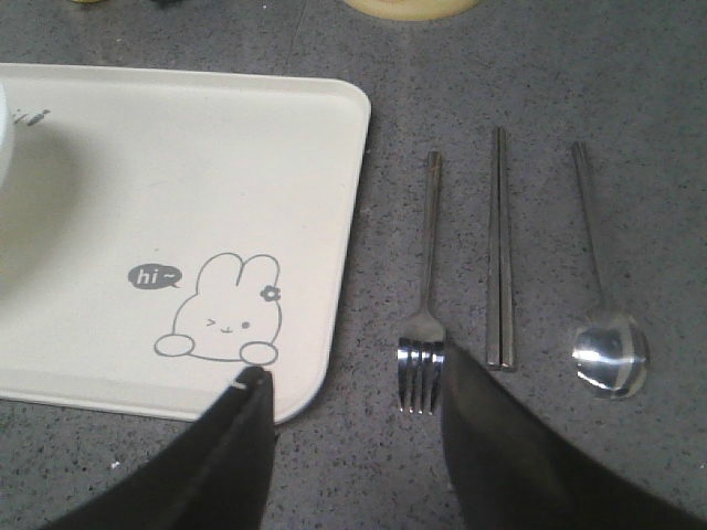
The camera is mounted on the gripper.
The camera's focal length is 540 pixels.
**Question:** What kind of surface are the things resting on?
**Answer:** A dark grey speckled surface

**Question:** For the fork at (423, 330) and pixel (592, 131), which is farther from the camera?
**Answer:** pixel (592, 131)

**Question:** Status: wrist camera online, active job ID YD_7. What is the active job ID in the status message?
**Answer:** The active job ID is YD_7.

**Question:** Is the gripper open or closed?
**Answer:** It is open.

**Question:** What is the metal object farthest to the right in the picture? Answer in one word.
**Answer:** Spoon

